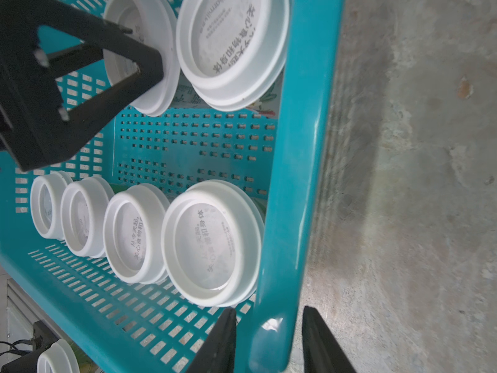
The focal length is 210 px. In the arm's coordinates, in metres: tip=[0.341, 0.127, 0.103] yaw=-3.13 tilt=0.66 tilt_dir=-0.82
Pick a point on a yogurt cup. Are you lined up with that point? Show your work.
Yogurt cup: at (212, 226)
Spot straight below the gripper: (270, 316)
Gap right in the image ≈ -0.049 m
Gap up in the image ≈ 0.034 m
Image right, in the arm's axes = (cos(yaw), sin(yaw)) = (cos(-3.13), sin(-3.13)) = (-1.000, -0.012)
Image up, in the arm's axes = (-sin(yaw), cos(yaw)) = (0.012, -1.000)
Move = gap right * image right + gap up * image up = -0.049 * (-1.000, -0.012) + 0.034 * (0.012, -1.000) = (0.049, -0.033) m
Target = tip + move = (0.341, 0.127) + (0.049, -0.033) = (0.390, 0.094) m
Distance to move = sqrt(0.049^2 + (-0.033)^2) = 0.059 m
Lined up (within 0.02 m)? 0.059 >= 0.02, so no
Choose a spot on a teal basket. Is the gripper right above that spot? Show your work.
Teal basket: at (136, 327)
Spot straight below the gripper: (270, 316)
Gap right in the image ≈ -0.111 m
Gap up in the image ≈ -0.039 m
Image right, in the arm's axes = (cos(yaw), sin(yaw)) = (cos(-3.13), sin(-3.13)) = (-1.000, -0.012)
Image up, in the arm's axes = (-sin(yaw), cos(yaw)) = (0.012, -1.000)
Move = gap right * image right + gap up * image up = -0.111 * (-1.000, -0.012) + (-0.039) * (0.012, -1.000) = (0.111, 0.040) m
Target = tip + move = (0.341, 0.127) + (0.111, 0.040) = (0.452, 0.167) m
Distance to move = sqrt(0.111^2 + 0.040^2) = 0.118 m
Lined up (within 0.02 m)? 0.118 >= 0.02, so no
